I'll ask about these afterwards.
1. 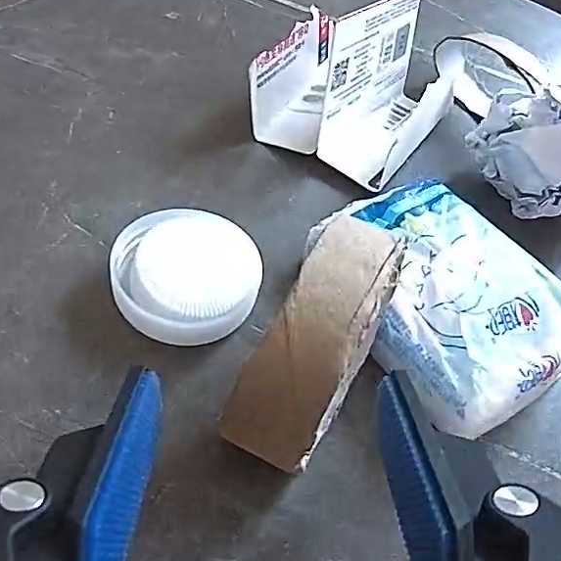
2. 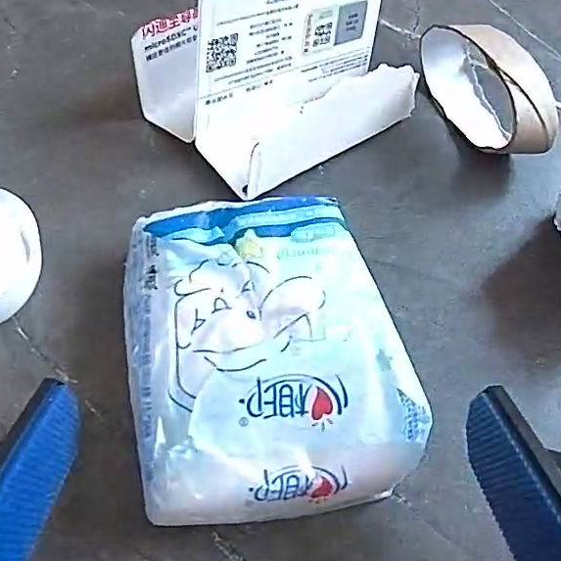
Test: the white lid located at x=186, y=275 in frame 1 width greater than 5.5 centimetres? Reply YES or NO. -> NO
